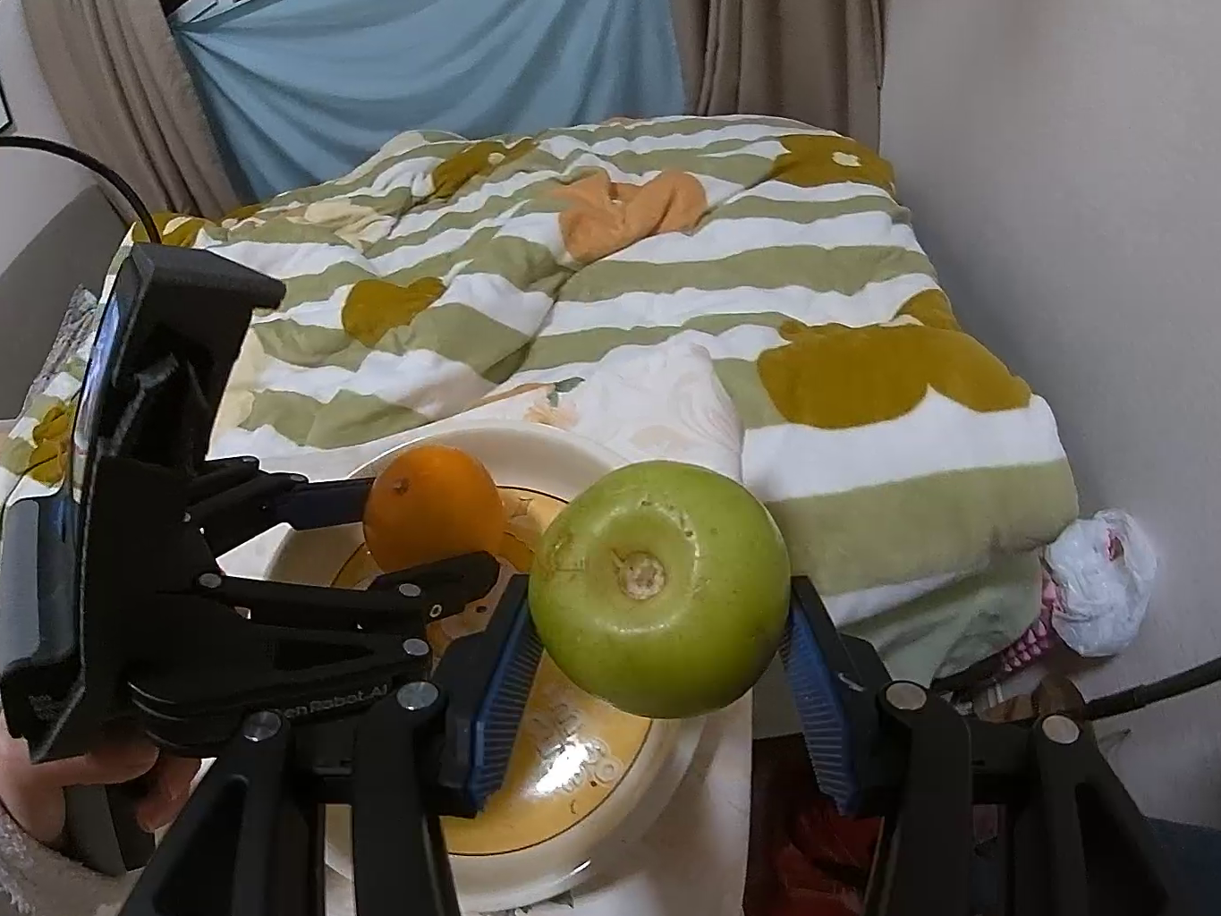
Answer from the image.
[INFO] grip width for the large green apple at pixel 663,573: 4.8 cm
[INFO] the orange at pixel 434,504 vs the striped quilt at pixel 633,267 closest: the orange
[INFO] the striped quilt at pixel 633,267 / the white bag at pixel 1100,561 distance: 66.0 cm
